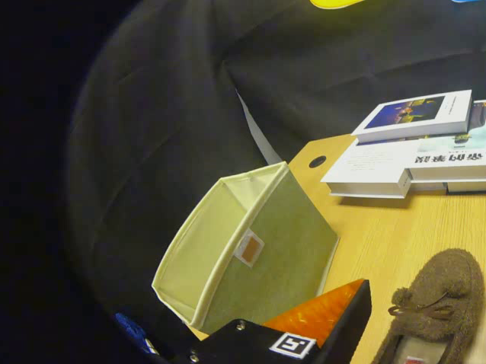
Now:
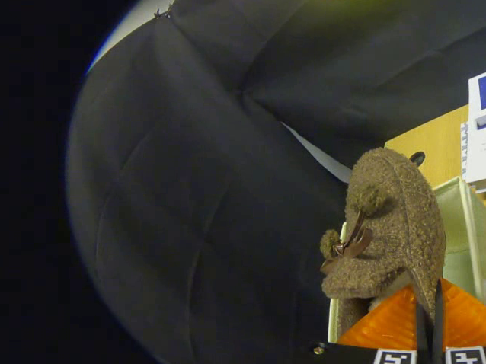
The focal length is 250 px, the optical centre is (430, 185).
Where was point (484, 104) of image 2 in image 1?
[369, 125]
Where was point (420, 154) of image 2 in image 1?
[322, 158]
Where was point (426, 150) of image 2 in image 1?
[329, 156]
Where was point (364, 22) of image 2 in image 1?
[329, 33]
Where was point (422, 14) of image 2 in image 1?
[375, 37]
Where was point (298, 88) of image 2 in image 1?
[261, 73]
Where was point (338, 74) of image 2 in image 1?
[293, 71]
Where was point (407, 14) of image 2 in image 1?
[364, 35]
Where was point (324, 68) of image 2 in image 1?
[285, 63]
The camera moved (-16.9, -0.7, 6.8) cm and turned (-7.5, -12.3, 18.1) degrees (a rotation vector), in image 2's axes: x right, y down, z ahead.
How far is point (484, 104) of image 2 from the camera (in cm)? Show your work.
Same point in image 1: (369, 125)
Lens distortion: too large to triangulate
Depth by eye ≈ 42.8 cm
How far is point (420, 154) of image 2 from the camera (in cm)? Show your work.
Same point in image 1: (322, 158)
Lens distortion: too large to triangulate
Depth by eye ≈ 62.6 cm
